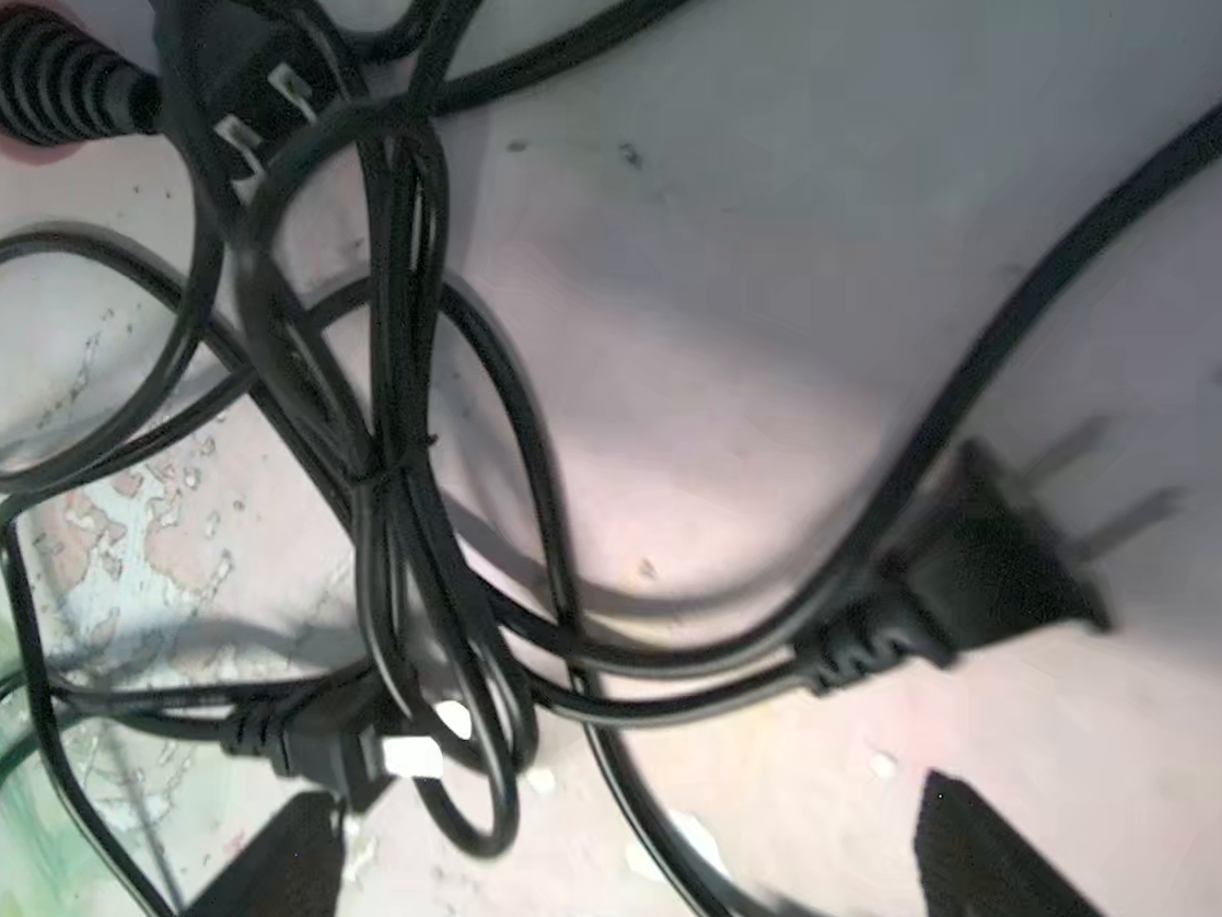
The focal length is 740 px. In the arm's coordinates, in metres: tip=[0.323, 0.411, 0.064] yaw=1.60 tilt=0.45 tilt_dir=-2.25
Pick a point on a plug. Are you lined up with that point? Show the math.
Plug: at (984, 575)
Going straight down, the gripper lands at: (694, 641)
Error right in the image ≈ 0.047 m
Error up in the image ≈ 0.020 m
Image right, in the arm's axes = (cos(yaw), sin(yaw)) = (cos(1.60), sin(1.60)) = (-0.029, 1.000)
Image up, in the arm's axes = (-sin(yaw), cos(yaw)) = (-1.000, -0.029)
Move = error right · image right + error up · image up = 0.047 · (-0.029, 1.000) + 0.020 · (-1.000, -0.029) = (-0.021, 0.046) m
New position = tip + move = (0.323, 0.411) + (-0.021, 0.046) = (0.302, 0.457) m
Length of the move = √((-0.021)² + 0.046²) = 0.051 m
Lined up (within 0.02 m)? 0.051 ≥ 0.02, so no
